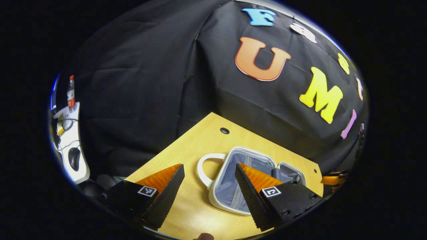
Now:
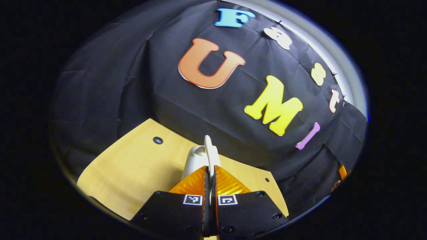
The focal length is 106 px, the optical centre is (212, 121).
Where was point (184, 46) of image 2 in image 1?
[234, 44]
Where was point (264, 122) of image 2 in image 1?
[316, 109]
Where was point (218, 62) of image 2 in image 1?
[269, 57]
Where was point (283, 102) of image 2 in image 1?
[328, 90]
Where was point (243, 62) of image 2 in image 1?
[289, 57]
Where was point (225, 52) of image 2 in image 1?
[272, 48]
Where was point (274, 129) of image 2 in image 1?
[324, 116]
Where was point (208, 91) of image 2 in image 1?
[267, 83]
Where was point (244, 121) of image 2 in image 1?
[300, 109]
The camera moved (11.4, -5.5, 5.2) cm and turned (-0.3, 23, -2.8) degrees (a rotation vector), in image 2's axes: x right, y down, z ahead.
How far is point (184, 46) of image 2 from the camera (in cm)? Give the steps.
Match in image 1: (234, 44)
Lens distortion: too large to triangulate
Depth by eye ~ 40.4 cm
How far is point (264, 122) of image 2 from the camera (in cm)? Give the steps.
Match in image 1: (316, 109)
Lens distortion: too large to triangulate
Depth by eye ~ 55.0 cm
